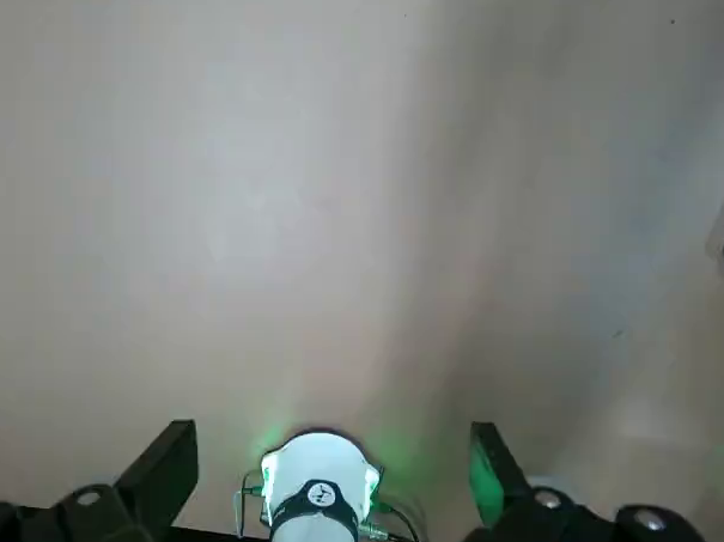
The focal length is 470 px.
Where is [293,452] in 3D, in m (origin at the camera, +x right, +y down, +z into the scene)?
(-0.105, 0.280, 0.706)

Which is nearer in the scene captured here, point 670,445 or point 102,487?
point 102,487

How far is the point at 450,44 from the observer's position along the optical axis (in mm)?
529

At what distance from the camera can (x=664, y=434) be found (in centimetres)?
72.7

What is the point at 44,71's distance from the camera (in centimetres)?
53.7

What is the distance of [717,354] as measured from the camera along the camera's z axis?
2.220 feet

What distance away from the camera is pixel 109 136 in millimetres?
564

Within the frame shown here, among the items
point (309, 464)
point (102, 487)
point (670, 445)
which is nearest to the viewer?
point (102, 487)

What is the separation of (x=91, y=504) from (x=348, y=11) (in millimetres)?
543

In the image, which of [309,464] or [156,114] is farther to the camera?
[309,464]

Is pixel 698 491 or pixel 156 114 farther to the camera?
pixel 698 491

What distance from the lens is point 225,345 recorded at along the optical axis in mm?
666

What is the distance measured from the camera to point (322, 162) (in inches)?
22.66

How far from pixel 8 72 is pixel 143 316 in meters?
0.330

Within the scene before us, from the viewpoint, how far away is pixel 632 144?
569 mm

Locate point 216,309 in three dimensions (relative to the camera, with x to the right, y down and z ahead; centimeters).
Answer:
(-20.4, 5.4, 64.6)

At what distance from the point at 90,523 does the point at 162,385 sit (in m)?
0.664

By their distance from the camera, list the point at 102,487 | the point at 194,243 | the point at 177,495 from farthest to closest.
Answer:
the point at 194,243, the point at 177,495, the point at 102,487

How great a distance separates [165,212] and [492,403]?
54.1 cm

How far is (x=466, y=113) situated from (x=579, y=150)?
150 mm

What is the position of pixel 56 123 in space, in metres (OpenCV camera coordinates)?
(-0.368, -0.177, 0.558)

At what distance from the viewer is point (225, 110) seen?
0.554 metres

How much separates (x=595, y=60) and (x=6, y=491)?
1083 mm
